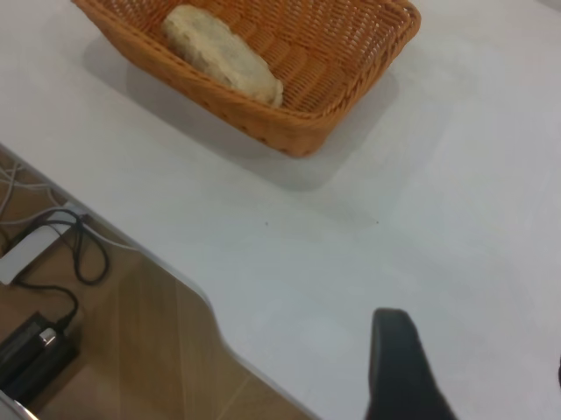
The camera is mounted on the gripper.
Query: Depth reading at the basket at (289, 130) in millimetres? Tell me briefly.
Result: The estimated depth of the basket at (289, 130) from the camera is 445 millimeters.
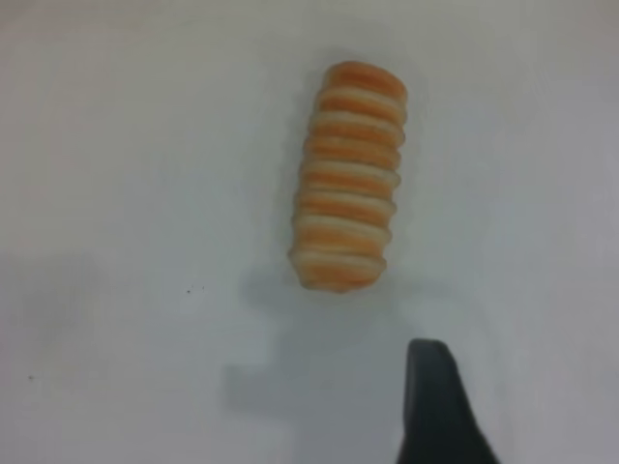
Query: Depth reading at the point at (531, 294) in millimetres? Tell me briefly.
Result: The estimated depth of the point at (531, 294) from the camera is 404 millimeters.
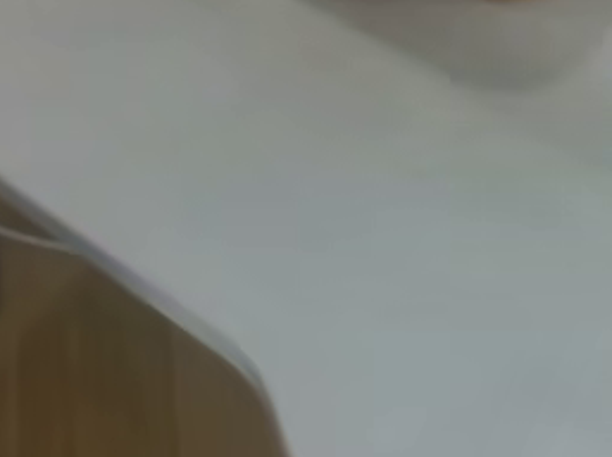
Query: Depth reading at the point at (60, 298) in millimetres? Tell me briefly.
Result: The estimated depth of the point at (60, 298) from the camera is 1492 millimeters.
